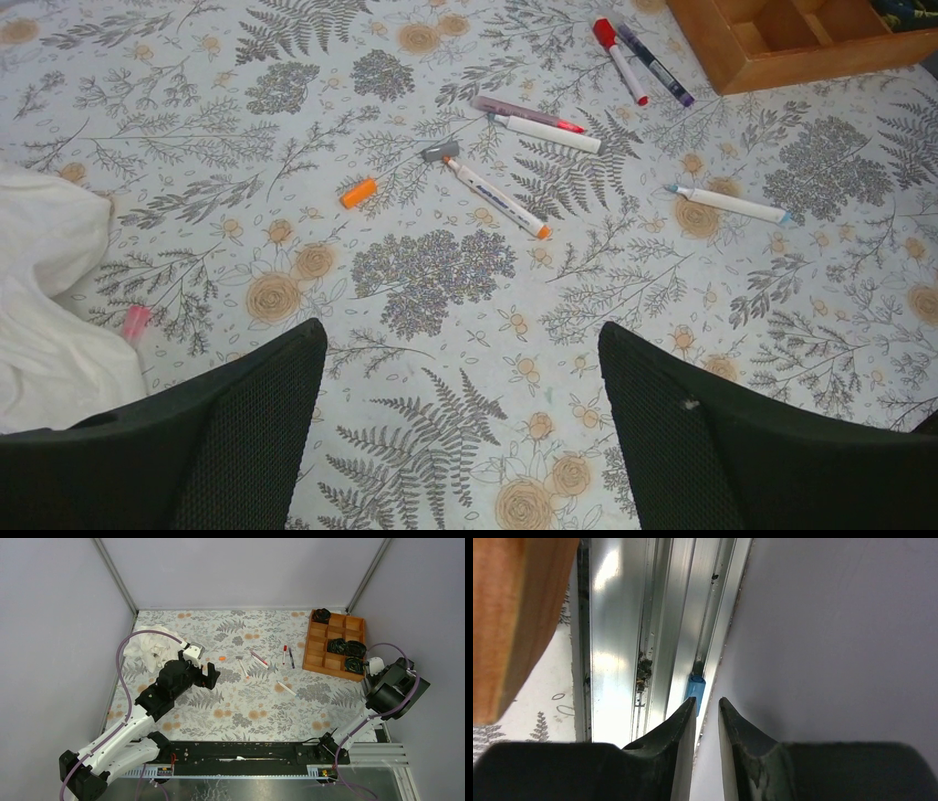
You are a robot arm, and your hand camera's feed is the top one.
Query: I need to center on the pens seen at [496, 197]. Shift left or right?
A: right
B: left
Result: A: right
Query: Depth reading at the pens seen at [496, 197]?
A: 100.1 centimeters
B: 63.4 centimeters
C: 40.2 centimeters
Result: C: 40.2 centimeters
